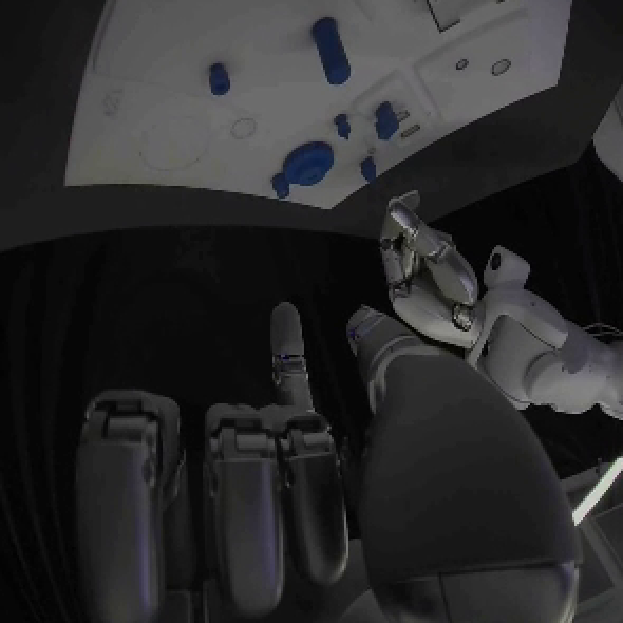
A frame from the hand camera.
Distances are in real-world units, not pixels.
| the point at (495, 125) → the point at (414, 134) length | 14.5 cm |
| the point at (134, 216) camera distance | 29.2 cm |
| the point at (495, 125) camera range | 33.8 cm |
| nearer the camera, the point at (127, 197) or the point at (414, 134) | the point at (127, 197) |
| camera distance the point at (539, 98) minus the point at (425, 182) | -22.4 cm |
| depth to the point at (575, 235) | 85.3 cm |
